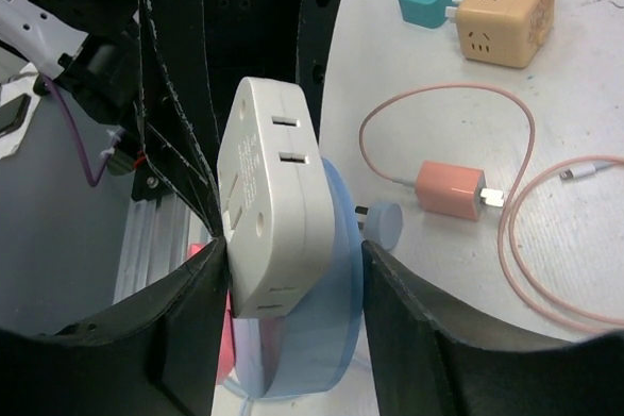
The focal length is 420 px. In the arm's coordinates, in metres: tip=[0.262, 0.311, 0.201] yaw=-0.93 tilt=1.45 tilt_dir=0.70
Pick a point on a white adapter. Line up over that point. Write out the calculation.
White adapter: at (274, 193)
Where the gripper would land: (294, 250)
Error right in the image: about 0.018 m (as if seen from straight overhead; perspective puts the point's pixel left of the landing spot)
Error up in the image: about -0.008 m (as if seen from straight overhead; perspective puts the point's pixel above the landing spot)
Image right, in the arm's axes = (cos(yaw), sin(yaw)) = (cos(-0.93), sin(-0.93)) = (0.598, -0.802)
Image up, in the arm's axes = (-sin(yaw), cos(yaw)) = (0.802, 0.598)
Move = error right * image right + error up * image up = 0.018 * (0.598, -0.802) + (-0.008) * (0.802, 0.598) = (0.004, -0.019) m
Target = tip + move = (0.262, 0.311) + (0.004, -0.019) = (0.266, 0.292) m
Distance to move = sqrt(0.004^2 + (-0.019)^2) = 0.019 m
Lined up to begin with (within 0.02 m)? 0.019 < 0.02, so yes
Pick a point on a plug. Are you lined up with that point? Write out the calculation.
Plug: at (504, 17)
Where the gripper would land: (294, 250)
Error right in the image: about 0.118 m
Error up in the image: about 0.222 m
Image right, in the arm's axes = (cos(yaw), sin(yaw)) = (cos(-0.93), sin(-0.93)) = (0.598, -0.802)
Image up, in the arm's axes = (-sin(yaw), cos(yaw)) = (0.802, 0.598)
Move = error right * image right + error up * image up = 0.118 * (0.598, -0.802) + 0.222 * (0.802, 0.598) = (0.249, 0.038) m
Target = tip + move = (0.262, 0.311) + (0.249, 0.038) = (0.511, 0.349) m
Distance to move = sqrt(0.249^2 + 0.038^2) = 0.252 m
Lined up (within 0.02 m)? 0.252 >= 0.02, so no
